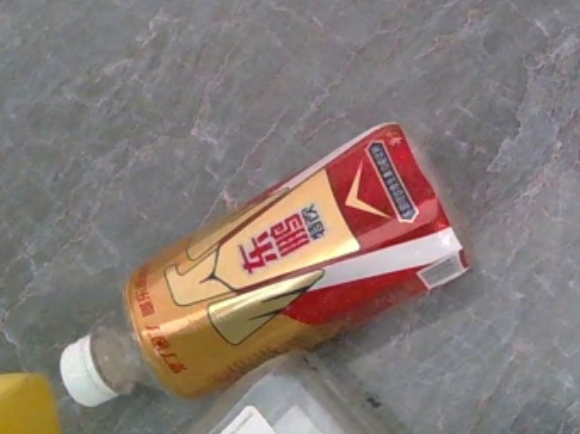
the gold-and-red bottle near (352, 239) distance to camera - 26.1 cm
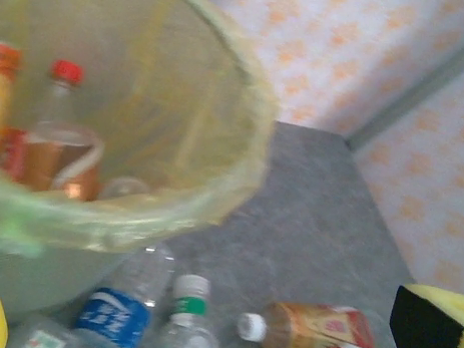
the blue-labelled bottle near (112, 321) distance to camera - 37.0 cm
